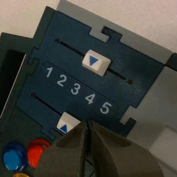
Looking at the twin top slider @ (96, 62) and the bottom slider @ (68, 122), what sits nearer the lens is the twin top slider.
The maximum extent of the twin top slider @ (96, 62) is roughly 0.019 m.
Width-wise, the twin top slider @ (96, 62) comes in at 0.014 m.
